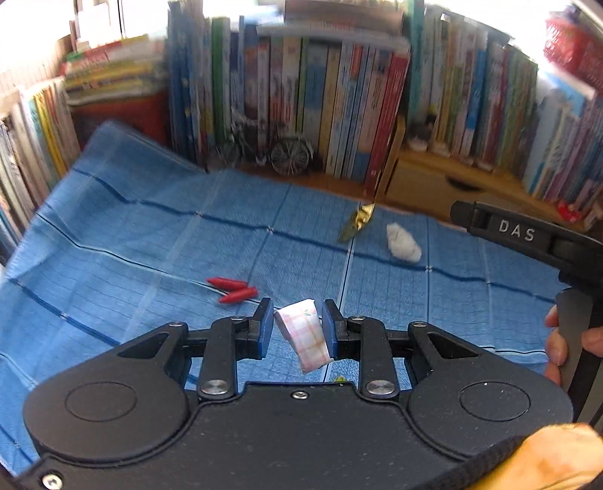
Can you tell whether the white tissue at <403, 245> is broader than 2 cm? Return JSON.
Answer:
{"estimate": true}
